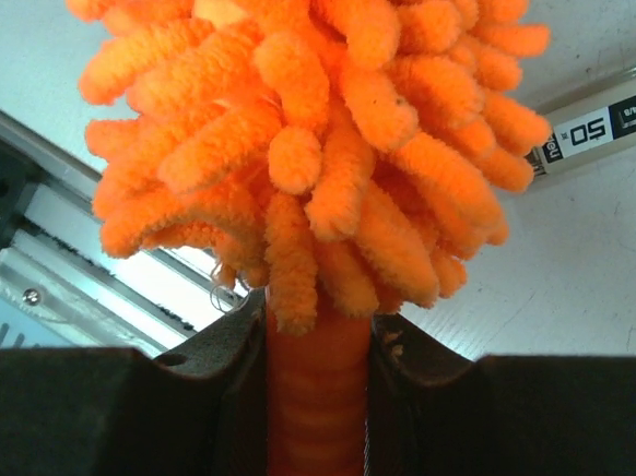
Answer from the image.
The camera is separated from the surface at (361, 367) by 95 mm.
The camera is separated from the surface at (340, 383) by 93 mm.
The camera is separated from the surface at (372, 197) by 77 mm.
The camera is separated from the surface at (40, 152) by 233 mm.
